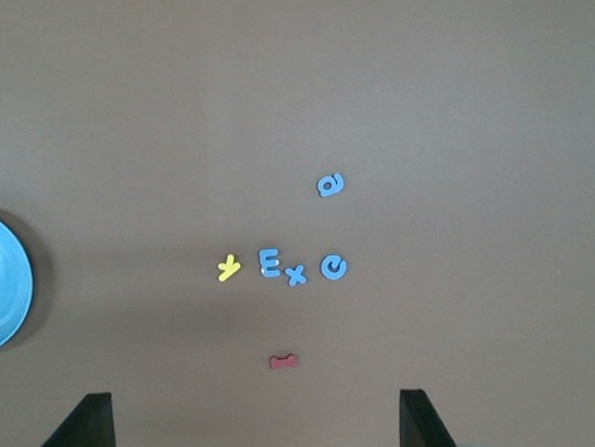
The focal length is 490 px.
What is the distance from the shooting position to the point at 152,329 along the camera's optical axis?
2.109 feet

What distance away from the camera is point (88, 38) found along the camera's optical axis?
0.613 metres

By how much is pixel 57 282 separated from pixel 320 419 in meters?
0.396

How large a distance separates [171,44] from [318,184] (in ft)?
0.847

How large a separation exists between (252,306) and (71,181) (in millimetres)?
287

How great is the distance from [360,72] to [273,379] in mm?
416

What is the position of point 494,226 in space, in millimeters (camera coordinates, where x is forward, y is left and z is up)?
(634, -256, -3)

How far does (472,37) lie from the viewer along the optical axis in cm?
61.4

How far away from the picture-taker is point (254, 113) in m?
0.621

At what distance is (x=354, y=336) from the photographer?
0.645 metres

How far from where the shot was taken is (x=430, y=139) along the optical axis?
625 millimetres

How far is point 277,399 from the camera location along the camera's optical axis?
65.1 centimetres

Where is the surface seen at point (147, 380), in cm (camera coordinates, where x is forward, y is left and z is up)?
(64.8, 20.1, -21.1)

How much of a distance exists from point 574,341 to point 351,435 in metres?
0.320

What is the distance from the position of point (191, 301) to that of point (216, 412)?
155mm

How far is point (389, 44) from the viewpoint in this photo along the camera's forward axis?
615 mm

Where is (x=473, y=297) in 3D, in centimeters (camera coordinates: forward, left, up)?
(64.2, -23.1, -9.7)

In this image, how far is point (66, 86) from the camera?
2.025ft
